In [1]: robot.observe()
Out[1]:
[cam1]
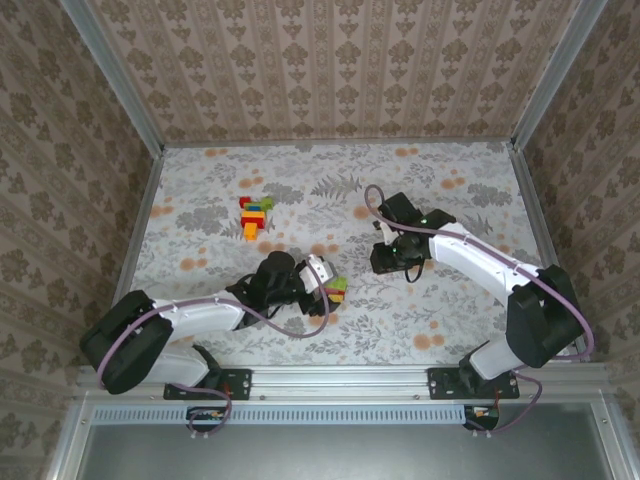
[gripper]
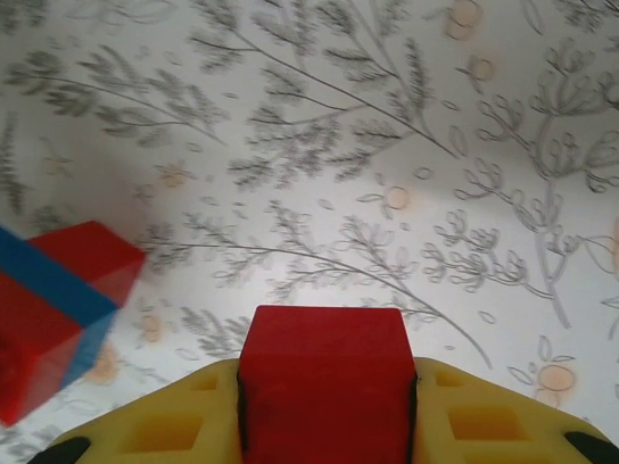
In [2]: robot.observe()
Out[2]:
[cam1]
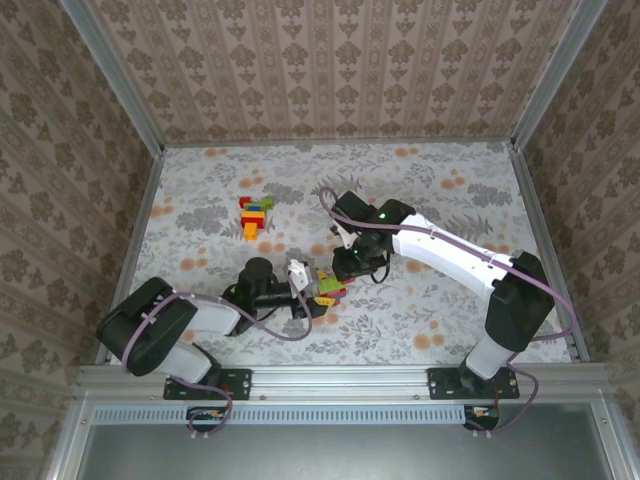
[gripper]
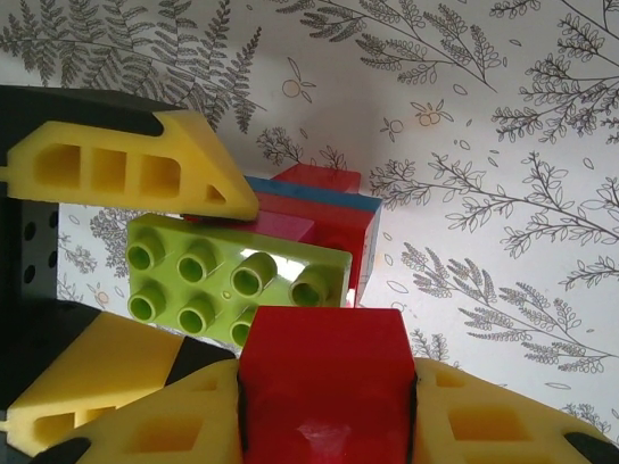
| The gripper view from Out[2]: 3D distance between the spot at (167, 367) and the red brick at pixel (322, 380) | 8.4 cm. |
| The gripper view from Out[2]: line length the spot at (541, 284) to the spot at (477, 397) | 15.0 cm. |
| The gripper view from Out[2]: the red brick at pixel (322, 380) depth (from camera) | 8.0 cm. |
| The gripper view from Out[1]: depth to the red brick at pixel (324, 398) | 8.1 cm. |
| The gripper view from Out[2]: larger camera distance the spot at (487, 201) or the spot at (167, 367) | The spot at (487, 201). |
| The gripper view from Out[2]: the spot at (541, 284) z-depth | 20.1 cm. |
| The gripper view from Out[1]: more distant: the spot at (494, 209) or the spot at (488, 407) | The spot at (494, 209). |
